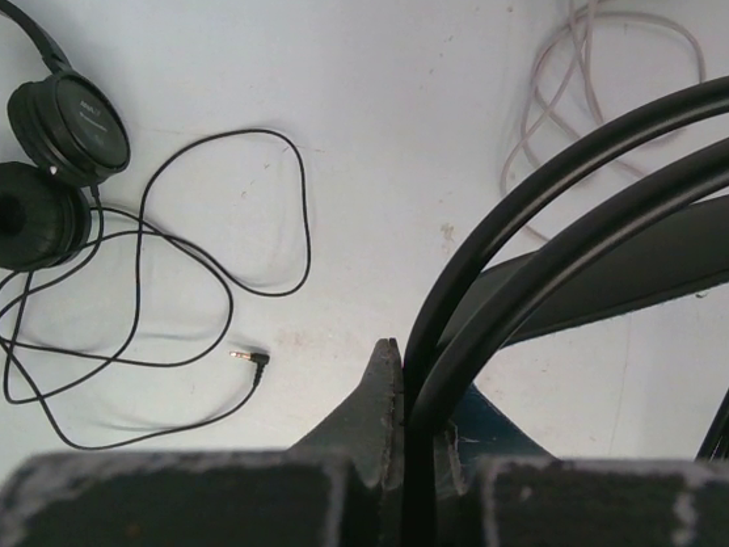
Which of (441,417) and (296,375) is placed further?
(296,375)

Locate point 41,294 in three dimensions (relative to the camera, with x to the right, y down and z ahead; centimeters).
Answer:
(-22.1, 1.5, 41.5)

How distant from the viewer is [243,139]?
43.0cm

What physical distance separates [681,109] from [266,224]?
36.1 centimetres

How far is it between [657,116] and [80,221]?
1.244 ft

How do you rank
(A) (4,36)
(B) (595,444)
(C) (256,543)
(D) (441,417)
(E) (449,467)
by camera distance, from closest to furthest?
(C) (256,543) < (E) (449,467) < (D) (441,417) < (A) (4,36) < (B) (595,444)

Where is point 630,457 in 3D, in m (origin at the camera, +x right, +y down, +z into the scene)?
(0.231, 0.160, 0.462)

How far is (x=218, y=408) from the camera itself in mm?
428

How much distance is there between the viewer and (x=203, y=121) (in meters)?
0.427

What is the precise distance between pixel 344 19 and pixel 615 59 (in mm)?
229

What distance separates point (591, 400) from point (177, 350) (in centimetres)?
33.4

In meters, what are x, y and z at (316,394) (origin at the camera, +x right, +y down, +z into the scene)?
(-0.035, 0.092, 0.435)

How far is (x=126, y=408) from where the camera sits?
0.422m

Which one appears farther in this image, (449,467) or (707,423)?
(707,423)

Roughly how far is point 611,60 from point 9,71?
0.453 metres

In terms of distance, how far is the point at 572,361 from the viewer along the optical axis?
45.7 cm

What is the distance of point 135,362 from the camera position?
1.381 ft

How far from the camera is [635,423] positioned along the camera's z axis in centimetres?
46.3

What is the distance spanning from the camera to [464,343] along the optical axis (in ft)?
0.297

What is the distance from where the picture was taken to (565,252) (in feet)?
0.279

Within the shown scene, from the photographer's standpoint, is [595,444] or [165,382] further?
[595,444]

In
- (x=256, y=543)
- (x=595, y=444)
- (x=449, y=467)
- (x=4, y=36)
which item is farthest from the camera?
(x=595, y=444)
